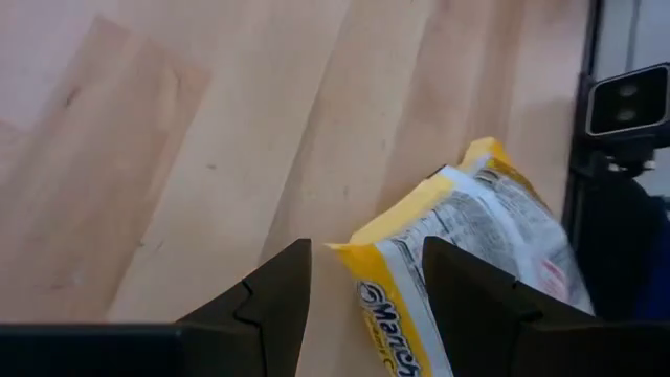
Relative to the camera, pixel <529, 296> sits at a depth of 67 mm.
The image puts pixel <546, 141> at a depth of 231 mm.
Along the camera's viewing axis, pixel <473, 173> is 156 mm out.
Pixel <349, 295> sits 155 mm from the camera.
Looking at pixel <653, 73> and pixel <163, 19>, the camera sits closer to pixel <163, 19>.
